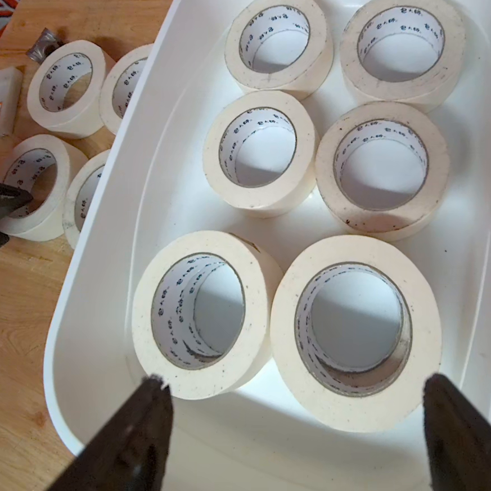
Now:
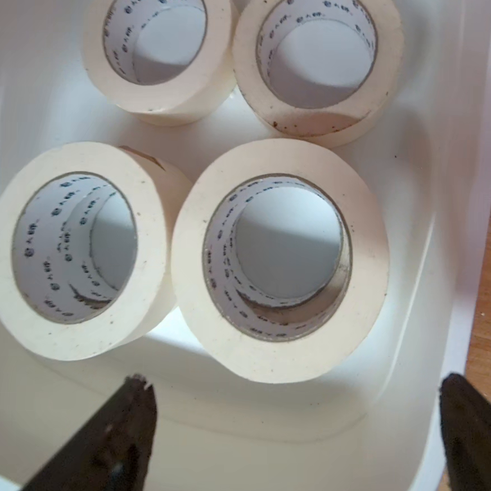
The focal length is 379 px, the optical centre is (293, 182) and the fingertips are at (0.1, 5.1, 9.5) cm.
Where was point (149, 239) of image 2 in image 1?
[254, 307]
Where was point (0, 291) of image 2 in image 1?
[141, 340]
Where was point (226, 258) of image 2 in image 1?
[307, 328]
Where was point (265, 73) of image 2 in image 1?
[339, 181]
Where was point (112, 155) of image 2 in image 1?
[230, 241]
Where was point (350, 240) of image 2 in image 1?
[410, 318]
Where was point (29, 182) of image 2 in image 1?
[168, 258]
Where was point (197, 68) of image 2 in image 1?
[288, 177]
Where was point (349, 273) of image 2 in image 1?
[409, 345]
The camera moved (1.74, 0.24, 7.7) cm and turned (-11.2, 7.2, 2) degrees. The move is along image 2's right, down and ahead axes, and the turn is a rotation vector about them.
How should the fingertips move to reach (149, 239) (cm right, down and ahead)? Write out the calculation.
Match in image 1: (254, 307)
Lens distortion: small
Corrected for the turn = (254, 307) rotated by (11.2, -7.2, -2) degrees = (211, 233)
Shift in x = 211 - 149 = 62 px
Pixels from centre = 211 - 293 = -82 px
Depth = (focal length * move right - pixels from centre * move ahead) / shift = (379 * 1.74 - (-82) * 7.7) / 62 = (659.46 - (-631.4)) / 62 = 1290.86 / 62 = 20.8 cm
Right of the camera = (x - centre x) * depth / focal length = (149 - 293) * 20.8 / 379 = -7.9 cm
Down from the camera = (y - centre y) * depth / focal length = (239 - 182) * 20.8 / 379 = 3.1 cm
From the fingertips = (right, down, depth) - fingertips = (-7.9, 3.1, 20.8) - (0.1, 5.1, 9.5) = (-8.0, -2.0, 11.3) cm
Between the fingers? no
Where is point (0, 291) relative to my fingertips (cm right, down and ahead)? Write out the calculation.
Match in image 1: (141, 340)
Lens distortion: small
Corrected for the turn = (141, 340) rotated by (11.2, -7.2, -2) degrees = (99, 271)
Shift in x = 99 - 0 = 99 px
Pixels from centre = 99 - 293 = -194 px
Depth = (focal length * move right - pixels from centre * move ahead) / shift = (379 * 1.74 - (-194) * 7.7) / 99 = (659.46 - (-1493.8)) / 99 = 2153.26 / 99 = 21.8 cm
Right of the camera: about -16.9 cm
Down from the camera: about 5.9 cm
From the fingertips = (right, down, depth) - fingertips = (-16.9, 5.9, 21.8) - (0.1, 5.1, 9.5) = (-17.0, 0.8, 12.3) cm
Between the fingers? no
